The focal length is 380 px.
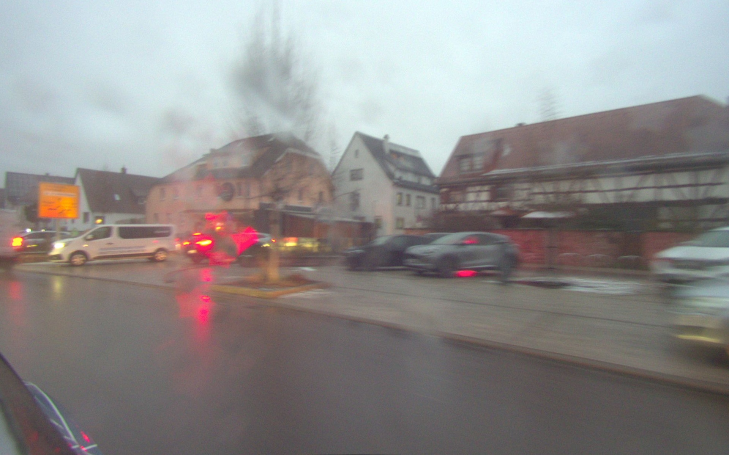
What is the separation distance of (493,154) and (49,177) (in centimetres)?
8877

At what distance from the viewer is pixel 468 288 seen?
10147 millimetres

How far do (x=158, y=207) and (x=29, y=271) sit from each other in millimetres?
25907

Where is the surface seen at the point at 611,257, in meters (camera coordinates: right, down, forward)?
(12.42, 1.51, 18.66)

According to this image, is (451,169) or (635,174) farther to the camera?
(451,169)

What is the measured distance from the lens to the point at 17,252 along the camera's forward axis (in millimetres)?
14498

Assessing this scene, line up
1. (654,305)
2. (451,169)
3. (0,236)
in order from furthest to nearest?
(451,169) > (0,236) > (654,305)

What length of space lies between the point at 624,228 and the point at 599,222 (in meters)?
1.69

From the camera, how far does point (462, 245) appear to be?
12.5 m

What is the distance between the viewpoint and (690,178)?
70.9 feet

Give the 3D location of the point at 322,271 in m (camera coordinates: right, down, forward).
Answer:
(-1.42, 1.74, 14.86)

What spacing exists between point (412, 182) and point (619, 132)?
2394 centimetres

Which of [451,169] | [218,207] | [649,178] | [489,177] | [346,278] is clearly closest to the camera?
[346,278]

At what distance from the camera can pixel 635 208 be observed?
23184 millimetres

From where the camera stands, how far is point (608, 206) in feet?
79.1

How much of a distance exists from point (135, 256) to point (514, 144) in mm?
28228

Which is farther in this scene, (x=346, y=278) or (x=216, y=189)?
(x=216, y=189)

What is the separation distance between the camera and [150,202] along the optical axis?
4161 cm

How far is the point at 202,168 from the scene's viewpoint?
4236cm

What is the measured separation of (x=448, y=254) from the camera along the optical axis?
12232mm

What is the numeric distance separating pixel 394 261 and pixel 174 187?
33.8 m

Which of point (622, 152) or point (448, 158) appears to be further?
point (448, 158)

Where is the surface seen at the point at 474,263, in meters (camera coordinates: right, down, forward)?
(3.84, 1.20, 12.65)
